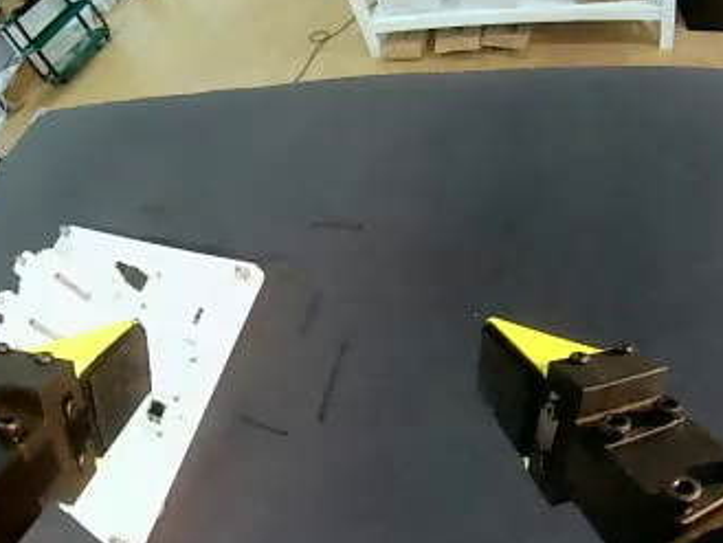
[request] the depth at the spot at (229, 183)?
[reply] About 43.1cm.
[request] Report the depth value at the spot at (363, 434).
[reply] About 27.4cm.
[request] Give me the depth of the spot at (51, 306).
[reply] About 41.9cm.
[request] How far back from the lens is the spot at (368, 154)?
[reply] About 39.1cm.
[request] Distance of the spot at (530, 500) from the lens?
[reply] About 22.2cm.
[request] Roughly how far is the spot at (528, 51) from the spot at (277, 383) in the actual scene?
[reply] About 143.3cm.
